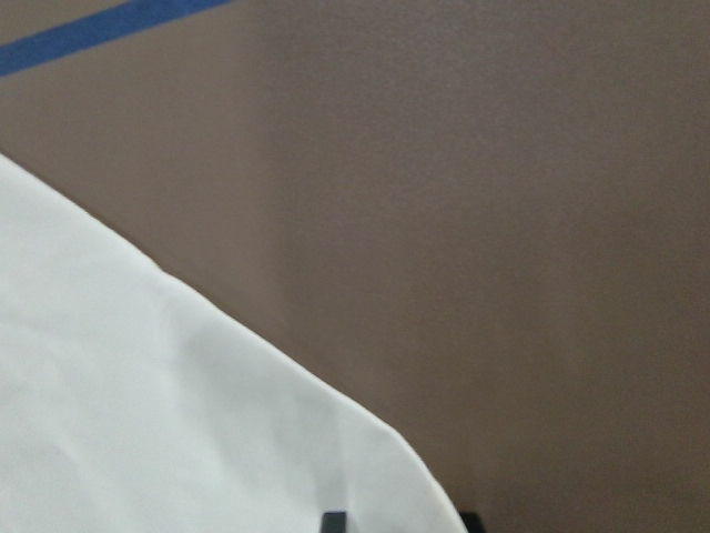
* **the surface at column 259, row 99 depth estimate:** 164 mm
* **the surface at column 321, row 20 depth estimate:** 158 mm
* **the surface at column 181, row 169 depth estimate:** 171 mm
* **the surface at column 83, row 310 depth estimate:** 181 mm
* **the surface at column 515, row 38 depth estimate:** 147 mm
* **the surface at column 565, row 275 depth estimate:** 148 mm
